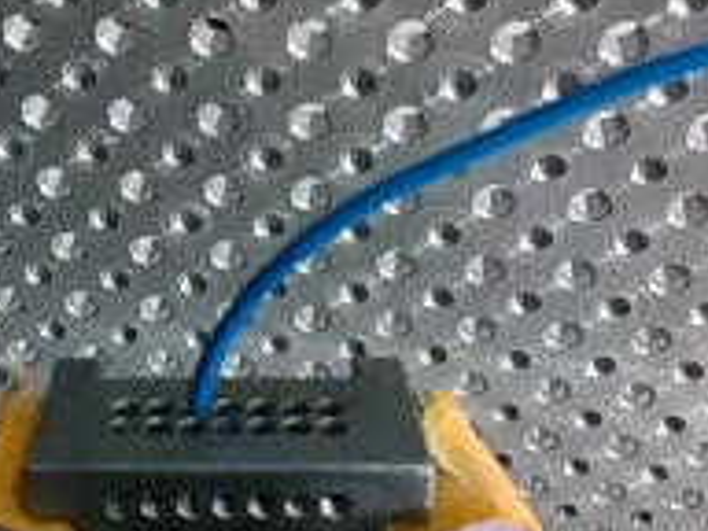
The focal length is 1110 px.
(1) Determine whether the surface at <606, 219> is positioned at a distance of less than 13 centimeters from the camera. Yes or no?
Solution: No
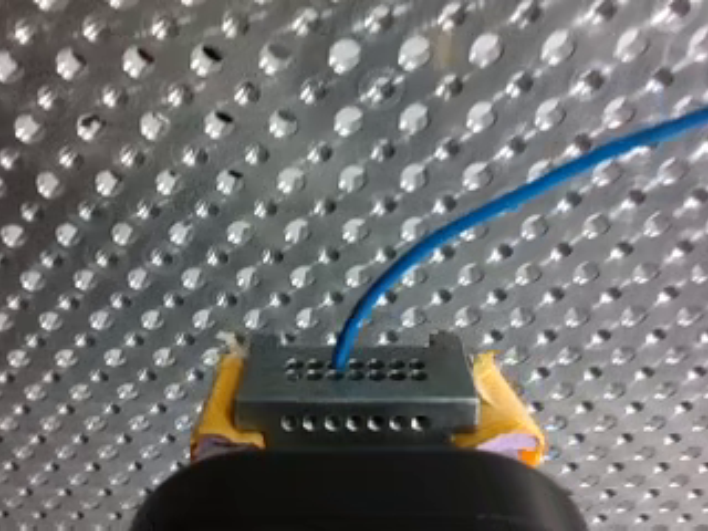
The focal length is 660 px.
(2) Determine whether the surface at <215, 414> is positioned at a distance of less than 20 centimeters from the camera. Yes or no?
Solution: Yes
